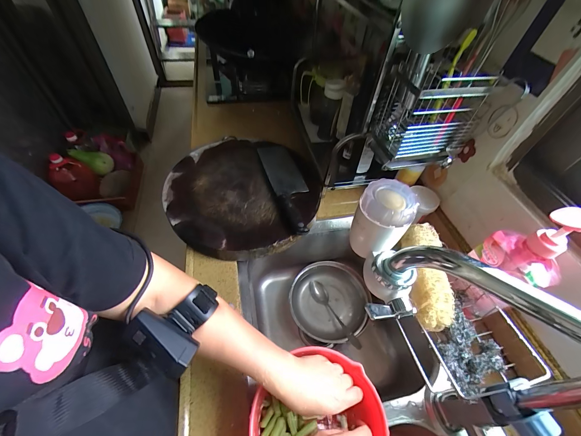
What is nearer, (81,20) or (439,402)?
(439,402)

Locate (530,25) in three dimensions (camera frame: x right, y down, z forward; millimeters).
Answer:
(349, -281, 373)

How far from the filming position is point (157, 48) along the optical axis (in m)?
2.01

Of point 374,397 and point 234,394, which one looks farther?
point 234,394

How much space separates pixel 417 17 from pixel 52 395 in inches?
23.06

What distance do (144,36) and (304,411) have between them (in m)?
2.43

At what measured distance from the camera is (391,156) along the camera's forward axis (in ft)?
1.51

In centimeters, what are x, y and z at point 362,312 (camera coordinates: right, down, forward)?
(17.9, 23.5, 64.0)

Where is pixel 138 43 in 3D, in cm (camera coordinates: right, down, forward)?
(-104.2, -119.7, 175.6)

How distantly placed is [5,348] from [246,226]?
0.40 m

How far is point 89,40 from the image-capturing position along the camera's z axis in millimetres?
1279

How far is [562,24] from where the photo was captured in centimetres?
33.2

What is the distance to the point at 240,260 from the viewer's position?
0.52 m

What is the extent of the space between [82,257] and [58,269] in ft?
0.06

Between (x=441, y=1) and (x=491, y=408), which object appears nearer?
(x=491, y=408)

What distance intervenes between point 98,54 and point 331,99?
138.3 cm

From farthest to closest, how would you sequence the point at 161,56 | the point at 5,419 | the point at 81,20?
the point at 161,56
the point at 81,20
the point at 5,419

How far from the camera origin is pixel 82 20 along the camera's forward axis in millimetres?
1225

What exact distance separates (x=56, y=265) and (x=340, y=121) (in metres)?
0.62

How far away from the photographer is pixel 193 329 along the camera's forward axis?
28.2 cm

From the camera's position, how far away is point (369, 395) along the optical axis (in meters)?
0.36

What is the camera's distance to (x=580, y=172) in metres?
0.39

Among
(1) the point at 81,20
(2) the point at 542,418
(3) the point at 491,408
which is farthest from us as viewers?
(1) the point at 81,20
